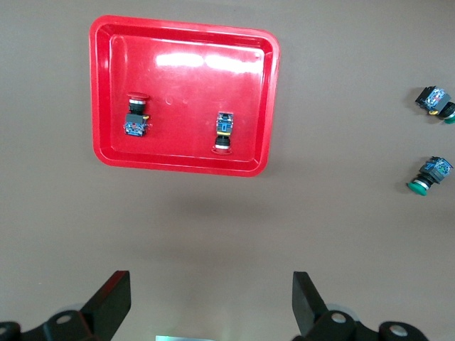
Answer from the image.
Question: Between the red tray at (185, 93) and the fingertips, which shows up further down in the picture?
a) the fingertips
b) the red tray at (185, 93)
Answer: a

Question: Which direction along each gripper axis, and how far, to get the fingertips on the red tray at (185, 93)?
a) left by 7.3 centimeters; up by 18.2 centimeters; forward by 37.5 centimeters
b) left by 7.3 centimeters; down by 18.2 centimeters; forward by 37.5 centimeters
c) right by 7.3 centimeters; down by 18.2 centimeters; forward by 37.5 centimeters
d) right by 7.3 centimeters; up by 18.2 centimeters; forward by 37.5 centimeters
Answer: a

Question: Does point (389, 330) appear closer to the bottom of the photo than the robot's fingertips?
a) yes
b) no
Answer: a

